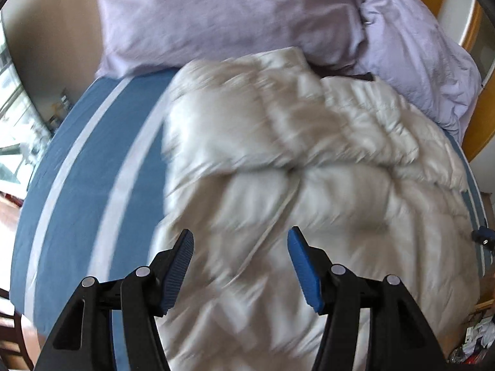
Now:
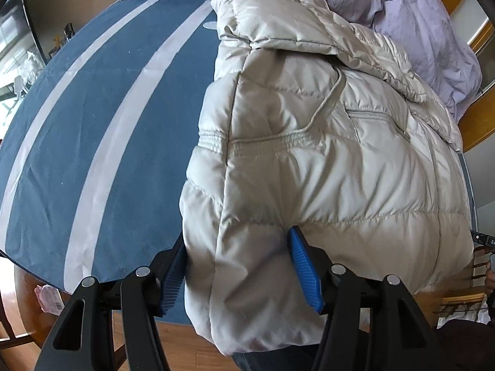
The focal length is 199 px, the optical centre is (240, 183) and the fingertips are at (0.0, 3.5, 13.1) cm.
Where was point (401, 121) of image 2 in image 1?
[375, 215]
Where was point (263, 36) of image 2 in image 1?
[198, 165]
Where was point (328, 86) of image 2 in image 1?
[275, 208]
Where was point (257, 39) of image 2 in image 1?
[193, 170]
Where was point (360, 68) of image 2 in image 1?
[324, 162]
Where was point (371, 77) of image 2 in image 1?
[340, 166]
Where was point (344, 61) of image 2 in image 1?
[301, 163]
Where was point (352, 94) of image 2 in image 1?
[307, 208]
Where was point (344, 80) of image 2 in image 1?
[300, 189]
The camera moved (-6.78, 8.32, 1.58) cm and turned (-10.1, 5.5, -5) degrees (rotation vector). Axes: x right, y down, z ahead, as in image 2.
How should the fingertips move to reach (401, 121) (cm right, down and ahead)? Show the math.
Same point in image 1: (375, 215)
Lens distortion: too large to triangulate
Depth by eye ≈ 16.8 cm
Right of the camera ≈ 18.9 cm
Down from the camera ≈ -7.2 cm
From the fingertips = (right, down, depth) − fingertips = (18.9, -7.2, 16.8) − (0.0, 3.5, 13.1) = (18.9, -10.7, 3.7) cm
Between the fingers? no
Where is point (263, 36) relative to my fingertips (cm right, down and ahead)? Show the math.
Same point in image 1: (198, 165)
Lens distortion: too large to triangulate
Depth by eye ≈ 14.3 cm
Right of the camera ≈ 2.1 cm
Down from the camera ≈ -13.3 cm
From the fingertips = (right, down, depth) − fingertips = (2.1, -13.3, 14.3) − (0.0, 3.5, 13.1) = (2.1, -16.8, 1.2) cm
Between the fingers? no
